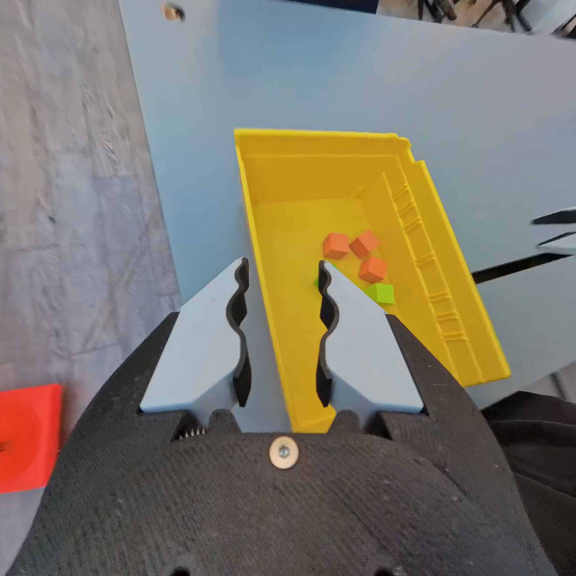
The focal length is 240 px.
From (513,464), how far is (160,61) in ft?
2.446

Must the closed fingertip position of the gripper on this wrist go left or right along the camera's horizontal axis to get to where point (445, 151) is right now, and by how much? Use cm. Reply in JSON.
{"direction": "right", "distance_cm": 29.5}

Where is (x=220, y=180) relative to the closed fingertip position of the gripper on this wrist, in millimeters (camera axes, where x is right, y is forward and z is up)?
(-92, 175, 132)

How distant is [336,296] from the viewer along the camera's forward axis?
0.104 meters

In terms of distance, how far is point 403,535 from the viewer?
0.040 meters

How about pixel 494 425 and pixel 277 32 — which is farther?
pixel 277 32

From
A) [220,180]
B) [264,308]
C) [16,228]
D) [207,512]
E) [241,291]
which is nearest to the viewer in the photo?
[207,512]

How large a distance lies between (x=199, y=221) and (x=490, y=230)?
1.588 ft

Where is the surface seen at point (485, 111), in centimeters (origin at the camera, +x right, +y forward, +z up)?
(42.2, 51.7, 37.7)

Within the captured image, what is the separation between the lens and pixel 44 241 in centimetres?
98.2

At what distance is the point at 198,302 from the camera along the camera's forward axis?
0.100m

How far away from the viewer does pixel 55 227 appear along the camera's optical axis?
1.004 meters

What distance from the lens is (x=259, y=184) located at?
11.78 inches

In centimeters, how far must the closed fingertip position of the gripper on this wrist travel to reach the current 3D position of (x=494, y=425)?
42.6

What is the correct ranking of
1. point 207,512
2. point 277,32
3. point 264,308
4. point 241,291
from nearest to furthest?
point 207,512 < point 241,291 < point 264,308 < point 277,32

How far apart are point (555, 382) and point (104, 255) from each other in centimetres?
238.8

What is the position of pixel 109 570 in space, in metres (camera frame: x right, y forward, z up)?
(-0.027, 0.037, -0.043)

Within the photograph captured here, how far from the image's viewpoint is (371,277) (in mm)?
323

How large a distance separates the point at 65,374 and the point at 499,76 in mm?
1576

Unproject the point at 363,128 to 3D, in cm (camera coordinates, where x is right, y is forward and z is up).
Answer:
(13.1, 42.0, 27.7)

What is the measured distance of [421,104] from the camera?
1.554ft

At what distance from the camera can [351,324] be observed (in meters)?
0.089

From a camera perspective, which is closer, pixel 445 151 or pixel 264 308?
pixel 264 308

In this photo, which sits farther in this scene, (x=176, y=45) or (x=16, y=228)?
(x=16, y=228)

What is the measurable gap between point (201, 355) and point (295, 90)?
0.483 meters

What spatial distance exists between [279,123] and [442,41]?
19.66 inches

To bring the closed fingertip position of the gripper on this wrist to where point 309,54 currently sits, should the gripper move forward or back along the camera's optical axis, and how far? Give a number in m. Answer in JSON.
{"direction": "forward", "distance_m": 0.281}
